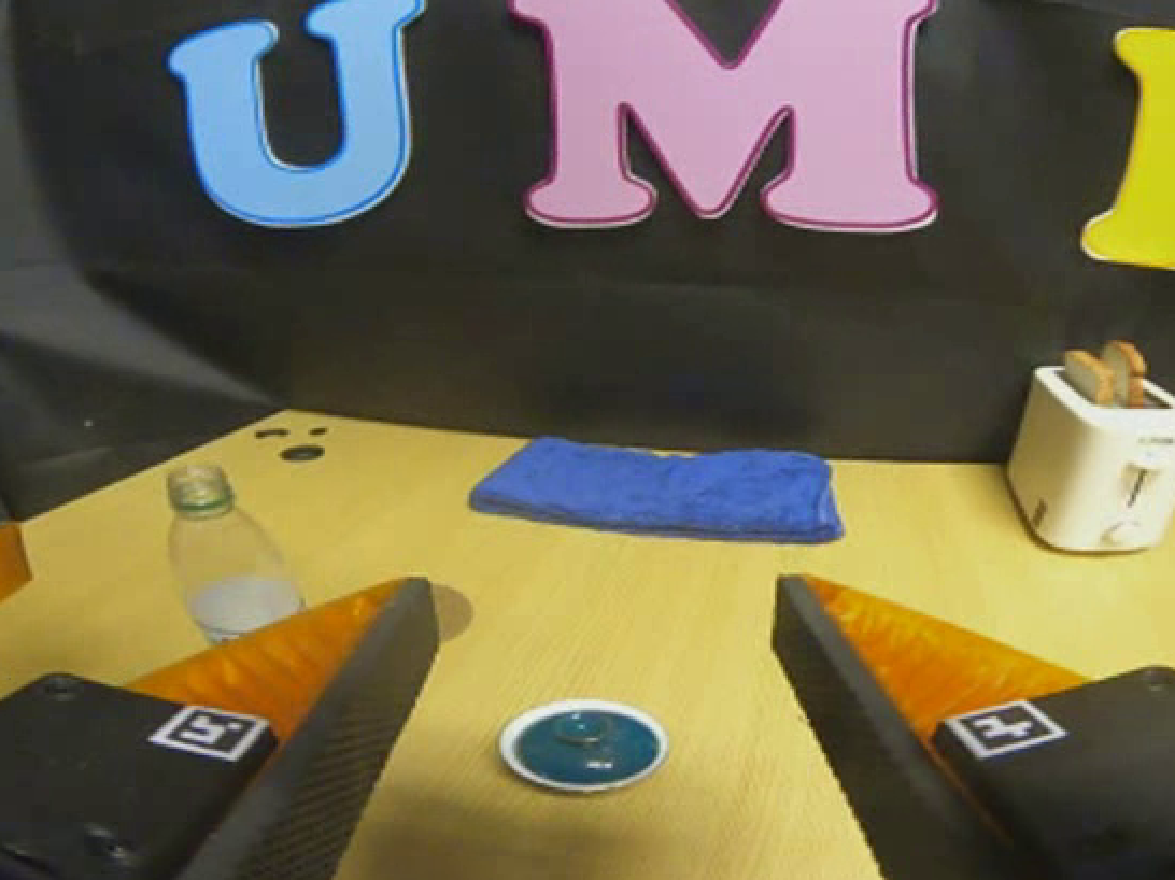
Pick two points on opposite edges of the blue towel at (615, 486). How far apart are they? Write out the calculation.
Real size ≈ 34.0 cm
Edges: (486, 479), (832, 499)
Size in the image = √((832 − 486)² + (499 − 479)²) = 347 px
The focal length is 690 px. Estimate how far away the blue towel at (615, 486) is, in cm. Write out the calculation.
Depth = focal length × real size / size in the image = 690 × 34.0 / 347 = 67.6 cm
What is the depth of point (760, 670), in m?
0.41
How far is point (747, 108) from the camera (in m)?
0.61
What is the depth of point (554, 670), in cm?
42.0
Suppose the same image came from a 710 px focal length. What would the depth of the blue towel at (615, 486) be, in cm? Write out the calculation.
Depth = focal length × real size / size in the image = 710 × 34.0 / 347 = 69.6 cm
